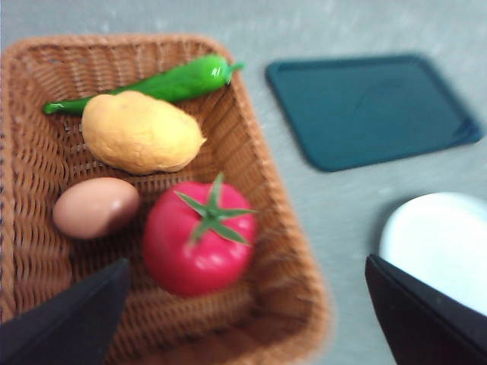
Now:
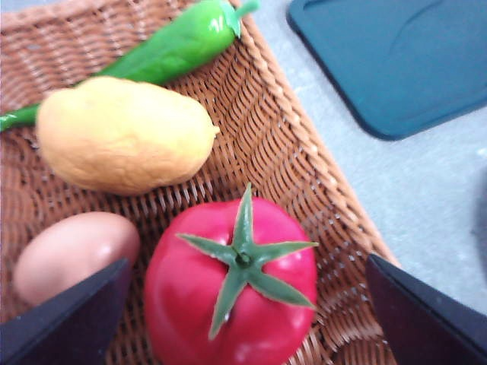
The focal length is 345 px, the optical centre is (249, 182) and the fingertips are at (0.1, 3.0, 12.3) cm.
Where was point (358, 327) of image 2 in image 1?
[274, 279]
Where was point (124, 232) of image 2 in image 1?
[132, 195]
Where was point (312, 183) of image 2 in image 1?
[259, 185]
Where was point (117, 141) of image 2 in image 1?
[139, 133]
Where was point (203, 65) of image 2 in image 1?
[200, 96]
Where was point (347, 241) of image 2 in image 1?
[275, 222]
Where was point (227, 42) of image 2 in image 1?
[219, 85]
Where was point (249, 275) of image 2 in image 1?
[212, 224]
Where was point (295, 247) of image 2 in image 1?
[243, 212]
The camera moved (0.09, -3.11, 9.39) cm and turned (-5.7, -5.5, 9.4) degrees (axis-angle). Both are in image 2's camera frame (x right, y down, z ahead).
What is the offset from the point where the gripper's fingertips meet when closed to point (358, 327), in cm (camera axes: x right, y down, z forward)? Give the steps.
Match in image 1: (274, 279)
Lens distortion: small
Corrected for the turn = (274, 279) rotated by (5.7, 5.5, -9.4) degrees = (319, 236)
Parallax in y = 236 - 327 = -91 px
Pixels from centre = 236 - 182 = 54 px
Depth = (focal length × move down - pixels from centre × move ahead) / parallax = (345 × (-3.11) - 54 × 9.39) / (-91) = (-1072.95 - 507.06) / (-91) = -1580.01 / (-91) = 17.4 cm
Right of the camera = (x - centre x) × depth / focal length = (358 - 249) × 17.4 / 345 = 5.5 cm
Down from the camera = (y - centre y) × depth / focal length = (327 - 182) × 17.4 / 345 = 7.3 cm
Offset = (right, down, depth) - fingertips = (5.5, 7.3, 17.4) - (0.1, 3.0, 12.3) = (5.4, 4.3, 5.1) cm
Is that point where the fingertips would close? no
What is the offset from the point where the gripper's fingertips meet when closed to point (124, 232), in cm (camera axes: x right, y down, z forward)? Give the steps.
Match in image 1: (132, 195)
Lens distortion: small
Corrected for the turn = (132, 195) rotated by (5.7, 5.5, -9.4) degrees = (169, 177)
Parallax in y = 177 - 232 = -55 px
Pixels from centre = 177 - 182 = -5 px
Depth = (focal length × move down - pixels from centre × move ahead) / parallax = (345 × (-3.11) - (-5) × 9.39) / (-55) = (-1072.95 - (-46.95)) / (-55) = -1026 / (-55) = 18.7 cm
Right of the camera = (x - centre x) × depth / focal length = (124 - 249) × 18.7 / 345 = -6.8 cm
Down from the camera = (y - centre y) × depth / focal length = (232 - 182) × 18.7 / 345 = 2.7 cm
Offset = (right, down, depth) - fingertips = (-6.8, 2.7, 18.7) - (0.1, 3.0, 12.3) = (-6.9, -0.3, 6.4) cm
Is that point where the fingertips would close? no
